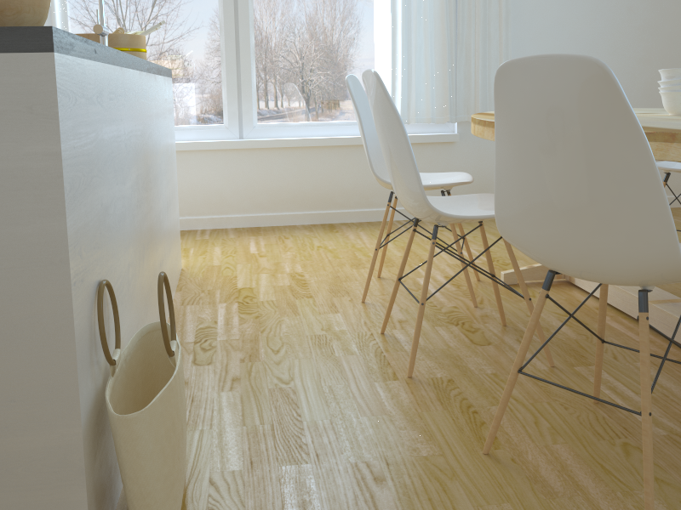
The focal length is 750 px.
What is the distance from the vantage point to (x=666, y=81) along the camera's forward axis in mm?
2534

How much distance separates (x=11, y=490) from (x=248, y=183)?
3460 mm

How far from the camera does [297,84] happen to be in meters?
4.64

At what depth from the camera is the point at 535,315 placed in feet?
5.59

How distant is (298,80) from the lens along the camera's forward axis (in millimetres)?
4636

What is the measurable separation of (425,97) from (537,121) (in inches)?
126

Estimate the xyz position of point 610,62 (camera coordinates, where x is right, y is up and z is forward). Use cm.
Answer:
(175, 125, 480)

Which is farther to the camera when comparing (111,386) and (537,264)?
(537,264)

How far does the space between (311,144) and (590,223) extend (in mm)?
3258

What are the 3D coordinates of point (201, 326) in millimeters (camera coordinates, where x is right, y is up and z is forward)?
(-504, -259, 2754)

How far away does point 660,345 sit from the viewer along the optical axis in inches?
97.2

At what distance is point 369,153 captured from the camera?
2.88m

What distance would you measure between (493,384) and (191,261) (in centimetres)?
203

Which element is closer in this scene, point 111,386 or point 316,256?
point 111,386

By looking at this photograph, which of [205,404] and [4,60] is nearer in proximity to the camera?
[4,60]

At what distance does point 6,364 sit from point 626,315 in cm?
222

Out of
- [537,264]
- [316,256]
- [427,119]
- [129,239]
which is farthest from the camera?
[427,119]

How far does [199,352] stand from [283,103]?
2.51 m

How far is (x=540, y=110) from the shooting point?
4.71 ft

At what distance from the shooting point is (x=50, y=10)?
13.7 ft

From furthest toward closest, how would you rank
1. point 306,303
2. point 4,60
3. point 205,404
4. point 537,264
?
point 537,264 → point 306,303 → point 205,404 → point 4,60

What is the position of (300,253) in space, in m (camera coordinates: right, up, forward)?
(-0.21, 0.01, 3.91)

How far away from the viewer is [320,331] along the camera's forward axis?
2.67 m
